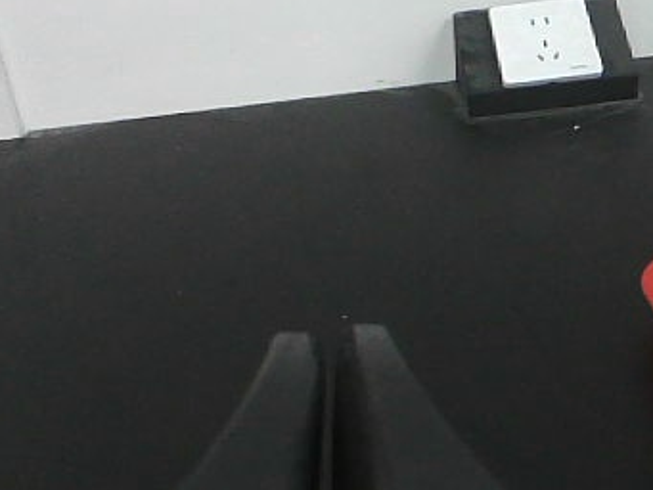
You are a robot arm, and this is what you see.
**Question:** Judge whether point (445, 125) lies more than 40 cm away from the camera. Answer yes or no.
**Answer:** Yes

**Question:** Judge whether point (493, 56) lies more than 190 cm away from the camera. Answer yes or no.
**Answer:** No

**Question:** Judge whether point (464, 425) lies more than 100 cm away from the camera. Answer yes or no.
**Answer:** No

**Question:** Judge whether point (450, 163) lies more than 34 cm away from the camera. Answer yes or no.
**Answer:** Yes

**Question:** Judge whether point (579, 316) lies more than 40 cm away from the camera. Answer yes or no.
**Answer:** Yes

